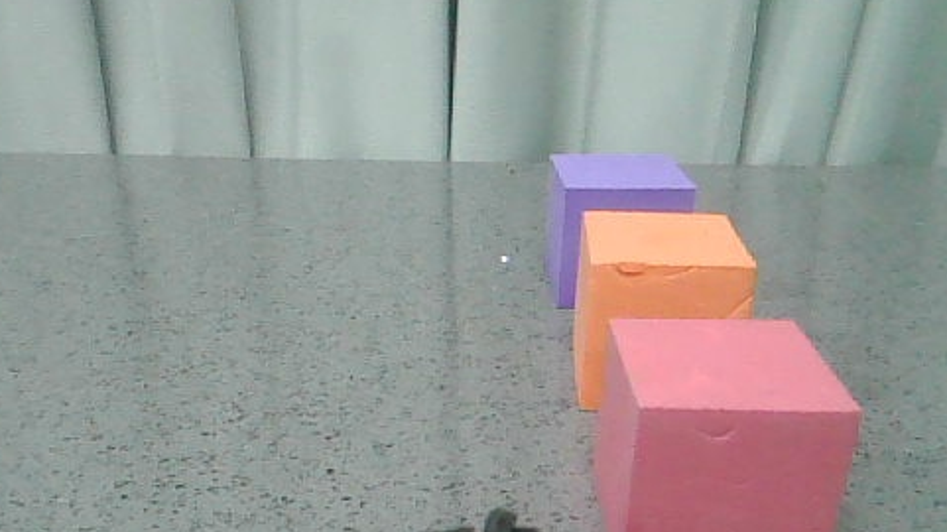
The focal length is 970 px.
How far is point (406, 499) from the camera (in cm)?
32.0
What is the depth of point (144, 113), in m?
0.670
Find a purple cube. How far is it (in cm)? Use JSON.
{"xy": [589, 182], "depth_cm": 44.7}
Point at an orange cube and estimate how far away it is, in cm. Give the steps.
Pixel: (646, 265)
Opposite edges: (578, 309), (751, 313)
Size in pixels = √((751 − 578)² + (313 − 309)²) = 173 px
True size ≈ 6.3 cm
Depth = focal length × true size / size in pixels = 970 × 6.3 / 173 = 35.3 cm
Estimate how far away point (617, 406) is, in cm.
29.1
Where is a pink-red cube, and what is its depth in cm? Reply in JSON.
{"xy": [725, 422], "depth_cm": 25.8}
